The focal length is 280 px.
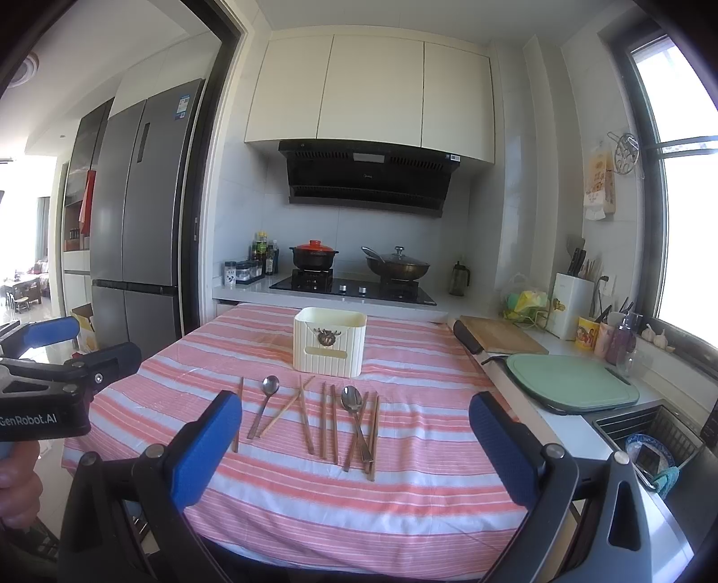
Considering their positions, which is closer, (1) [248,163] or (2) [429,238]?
(1) [248,163]

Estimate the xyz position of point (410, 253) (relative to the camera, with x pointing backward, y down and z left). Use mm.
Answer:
(-1596, -338, -336)

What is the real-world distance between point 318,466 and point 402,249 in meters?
1.160

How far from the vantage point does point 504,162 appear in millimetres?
993

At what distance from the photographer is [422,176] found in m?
1.306

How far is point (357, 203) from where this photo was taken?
1.484 meters

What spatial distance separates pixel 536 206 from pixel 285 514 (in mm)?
1402

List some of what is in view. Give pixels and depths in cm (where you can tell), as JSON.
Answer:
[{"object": "cream utensil holder", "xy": [329, 342], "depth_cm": 59.8}, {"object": "sink", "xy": [651, 437]}, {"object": "pink striped tablecloth", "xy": [426, 507], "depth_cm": 28.2}]

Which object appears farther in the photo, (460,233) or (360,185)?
(460,233)

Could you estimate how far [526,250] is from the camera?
107.0 centimetres

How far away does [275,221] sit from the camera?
5.216ft

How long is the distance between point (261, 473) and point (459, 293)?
1.425 m

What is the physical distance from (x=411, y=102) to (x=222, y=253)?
116.6 cm

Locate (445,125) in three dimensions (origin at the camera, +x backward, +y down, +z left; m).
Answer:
(-1.058, -0.892, -0.441)

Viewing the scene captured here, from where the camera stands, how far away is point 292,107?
107.2 cm

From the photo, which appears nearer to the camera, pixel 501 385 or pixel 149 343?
pixel 501 385

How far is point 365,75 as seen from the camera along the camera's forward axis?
1007mm

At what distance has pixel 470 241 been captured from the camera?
4.785ft
